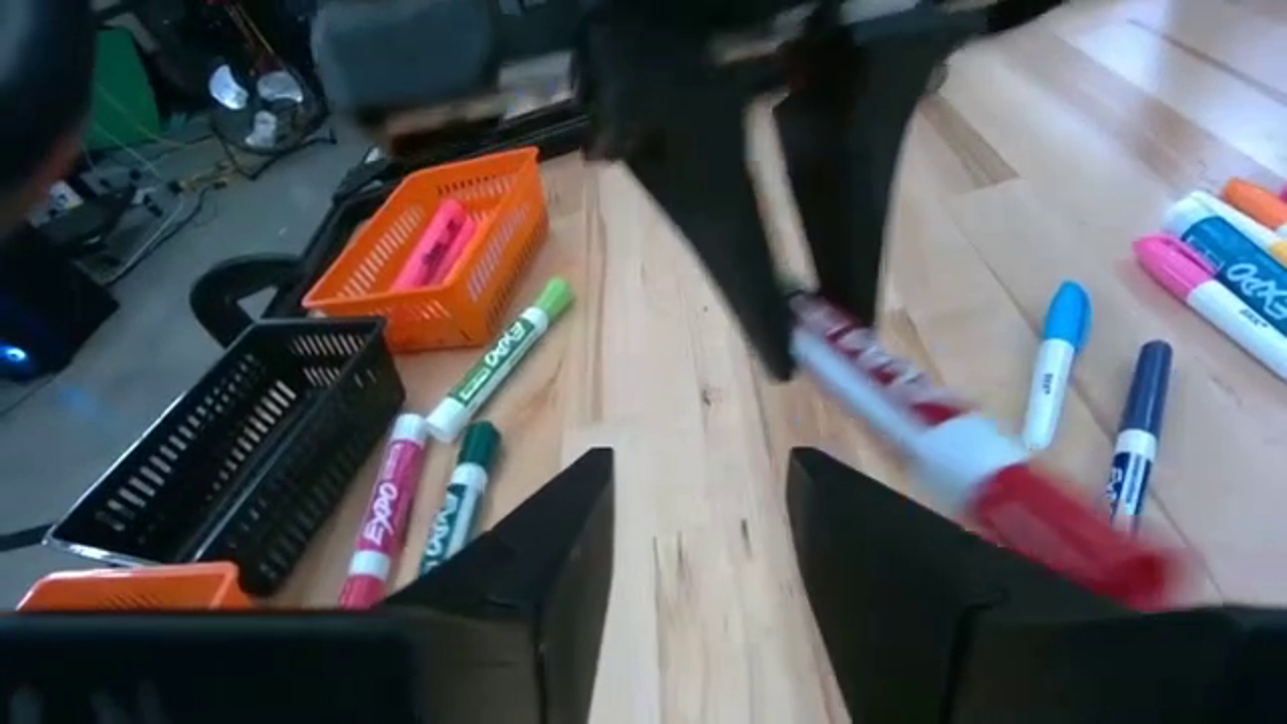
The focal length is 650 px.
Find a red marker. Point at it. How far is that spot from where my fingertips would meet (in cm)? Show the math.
Where the fingertips would meet: pixel (708, 481), depth ≈ 11.0 cm
Red marker: pixel (972, 463), depth ≈ 10.3 cm
Ahead = object depth - fingertip depth = 10.3 - 11.0 = -0.7 cm
Right of the fingertips ≈ 4.1 cm
Down from the fingertips ≈ -0.4 cm
Straight-line distance = sqrt(ahead^2 + right^2 + down^2) = sqrt((-0.7)^2 + 4.1^2 + (-0.4)^2) = 4.2 cm
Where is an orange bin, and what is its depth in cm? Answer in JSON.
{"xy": [449, 314], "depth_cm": 37.8}
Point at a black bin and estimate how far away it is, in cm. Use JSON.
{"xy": [212, 473], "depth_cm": 36.7}
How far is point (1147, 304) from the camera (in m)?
0.272
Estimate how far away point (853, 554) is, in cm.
8.1
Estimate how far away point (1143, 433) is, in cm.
22.3
